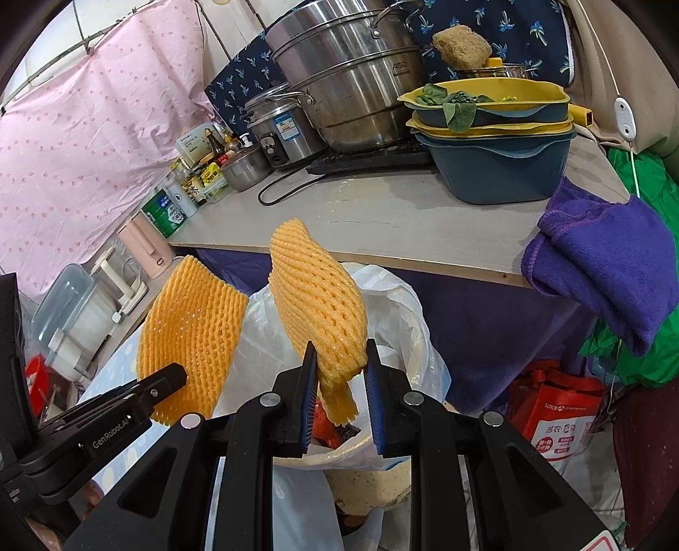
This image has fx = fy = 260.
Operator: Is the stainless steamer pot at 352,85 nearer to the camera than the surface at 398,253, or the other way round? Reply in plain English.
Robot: The surface at 398,253, by the look of it.
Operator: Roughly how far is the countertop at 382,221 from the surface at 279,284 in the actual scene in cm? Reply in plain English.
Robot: Around 22.5 centimeters.
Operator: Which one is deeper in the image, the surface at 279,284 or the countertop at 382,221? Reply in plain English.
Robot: The countertop at 382,221, by depth.
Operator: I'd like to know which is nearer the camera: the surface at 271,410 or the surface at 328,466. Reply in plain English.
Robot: It looks like the surface at 271,410 is nearer.
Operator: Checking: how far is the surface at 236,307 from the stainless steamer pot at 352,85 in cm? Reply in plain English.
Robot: Estimated: 39.0 centimeters.
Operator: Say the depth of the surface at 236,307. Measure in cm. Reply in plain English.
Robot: 20.3 centimeters, roughly.
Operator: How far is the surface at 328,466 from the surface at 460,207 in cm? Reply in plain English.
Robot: Roughly 32.7 centimeters in a straight line.
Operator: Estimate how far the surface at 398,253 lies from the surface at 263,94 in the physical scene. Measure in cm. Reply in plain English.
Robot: They're about 62.5 centimeters apart.
